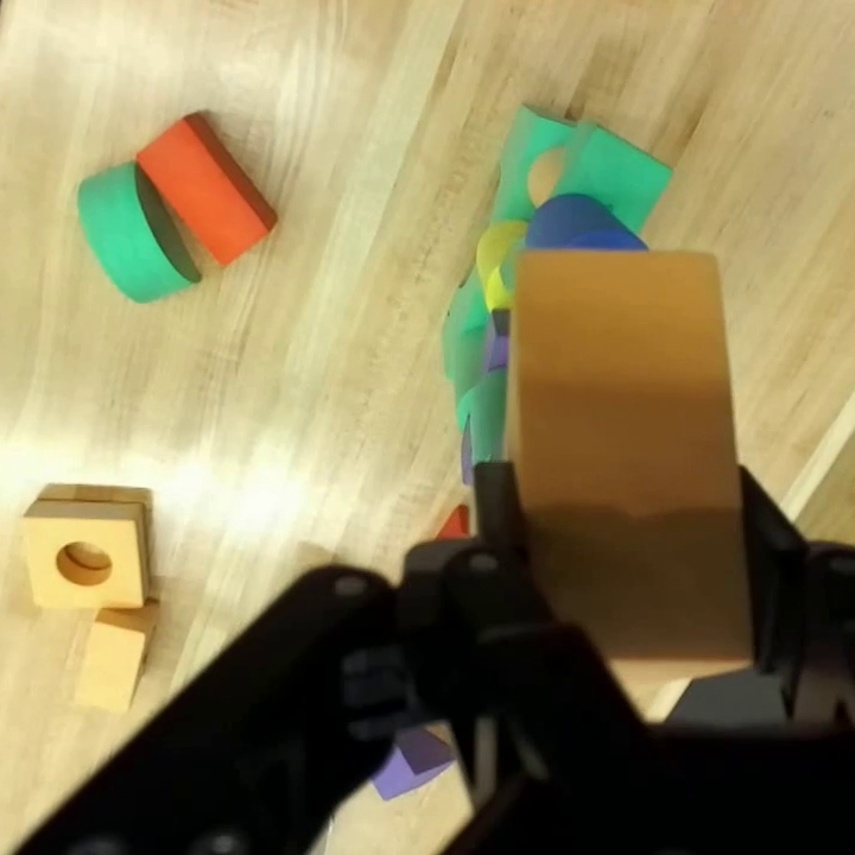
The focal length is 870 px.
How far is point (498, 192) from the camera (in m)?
0.49
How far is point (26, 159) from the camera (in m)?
0.51
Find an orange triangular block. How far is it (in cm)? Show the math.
Pixel: (625, 380)
Edges: (518, 493), (738, 470)
Apparent span = sqrt((738 - 518)**2 + (493 - 470)**2) = 221 px
True span ~ 4.0 cm
Depth = focal length * true span / apparent span = 870 * 4.0 / 221 = 15.7 cm
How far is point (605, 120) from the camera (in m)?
0.52
